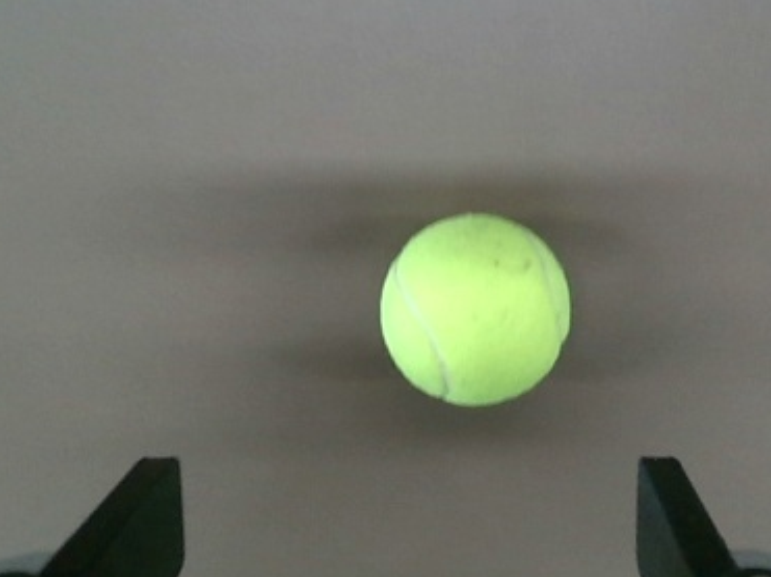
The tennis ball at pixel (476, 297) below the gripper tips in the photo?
no
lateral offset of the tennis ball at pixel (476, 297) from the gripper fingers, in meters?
right: 0.015 meters
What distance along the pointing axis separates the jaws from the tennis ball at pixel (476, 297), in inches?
4.0 inches
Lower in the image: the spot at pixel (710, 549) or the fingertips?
the spot at pixel (710, 549)
